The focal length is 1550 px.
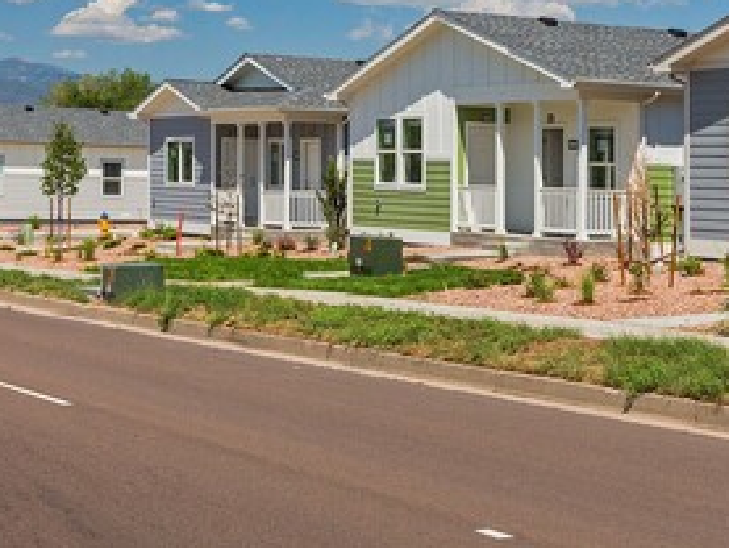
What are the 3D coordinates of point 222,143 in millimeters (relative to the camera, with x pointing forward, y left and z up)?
(43760, 3993, 3679)

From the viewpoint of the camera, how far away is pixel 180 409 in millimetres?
12805

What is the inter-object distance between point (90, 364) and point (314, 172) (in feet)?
81.6

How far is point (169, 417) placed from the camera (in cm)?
1234

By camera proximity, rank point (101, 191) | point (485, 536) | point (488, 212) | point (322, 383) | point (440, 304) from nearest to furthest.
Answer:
1. point (485, 536)
2. point (322, 383)
3. point (440, 304)
4. point (488, 212)
5. point (101, 191)

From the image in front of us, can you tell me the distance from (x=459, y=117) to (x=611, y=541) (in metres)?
25.3

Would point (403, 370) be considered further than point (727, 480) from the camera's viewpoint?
Yes

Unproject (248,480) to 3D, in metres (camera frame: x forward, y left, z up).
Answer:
(9.63, 0.70, -1.26)

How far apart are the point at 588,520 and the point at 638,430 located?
351 cm

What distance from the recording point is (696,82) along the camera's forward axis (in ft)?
85.2

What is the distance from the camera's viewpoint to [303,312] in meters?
19.4

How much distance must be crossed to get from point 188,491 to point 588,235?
21072 millimetres

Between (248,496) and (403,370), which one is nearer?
(248,496)

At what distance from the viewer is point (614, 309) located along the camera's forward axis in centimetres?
1924

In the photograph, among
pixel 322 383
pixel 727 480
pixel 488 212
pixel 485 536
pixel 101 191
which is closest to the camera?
pixel 485 536

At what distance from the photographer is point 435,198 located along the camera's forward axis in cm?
3315

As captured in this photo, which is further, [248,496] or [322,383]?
[322,383]

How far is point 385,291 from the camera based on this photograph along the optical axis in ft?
74.7

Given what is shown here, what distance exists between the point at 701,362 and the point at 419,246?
19.6m

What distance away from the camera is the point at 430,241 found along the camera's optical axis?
3328 centimetres

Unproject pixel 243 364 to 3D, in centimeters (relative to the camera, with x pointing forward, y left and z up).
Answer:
(1648, 127, -95)

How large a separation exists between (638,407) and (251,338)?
678cm

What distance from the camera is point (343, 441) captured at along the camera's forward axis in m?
11.2
